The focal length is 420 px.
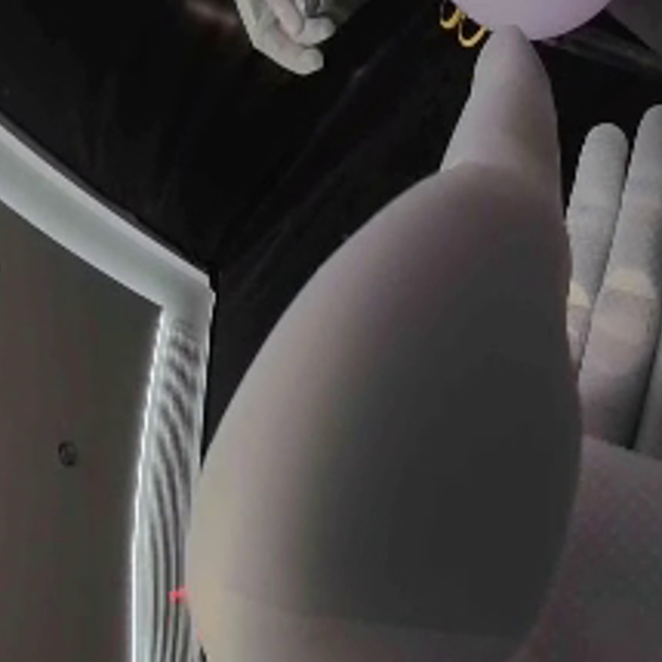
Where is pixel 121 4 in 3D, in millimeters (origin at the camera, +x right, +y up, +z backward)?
(-722, 750, -1115)

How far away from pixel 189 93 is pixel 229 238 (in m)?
0.58

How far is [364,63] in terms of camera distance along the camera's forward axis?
1.27 metres

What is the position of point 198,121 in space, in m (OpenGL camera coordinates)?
(-0.498, 0.561, -1.414)

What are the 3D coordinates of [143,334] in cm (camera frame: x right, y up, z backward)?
(-77.8, -3.4, -171.4)

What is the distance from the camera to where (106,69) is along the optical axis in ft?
4.19

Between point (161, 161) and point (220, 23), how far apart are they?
544mm

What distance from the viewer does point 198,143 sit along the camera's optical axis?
4.863ft

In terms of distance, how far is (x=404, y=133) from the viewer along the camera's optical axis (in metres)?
1.10

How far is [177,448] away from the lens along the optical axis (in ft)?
5.39

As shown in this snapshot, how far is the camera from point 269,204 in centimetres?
162.1

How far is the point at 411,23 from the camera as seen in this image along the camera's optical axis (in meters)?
1.15

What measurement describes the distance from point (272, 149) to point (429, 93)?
0.65 metres

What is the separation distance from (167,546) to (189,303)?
0.83 meters

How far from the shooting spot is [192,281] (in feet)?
6.42

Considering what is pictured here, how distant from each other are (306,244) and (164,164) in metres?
0.65

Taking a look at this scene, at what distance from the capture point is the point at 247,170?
1.56 m

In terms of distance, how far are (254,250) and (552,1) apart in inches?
63.98
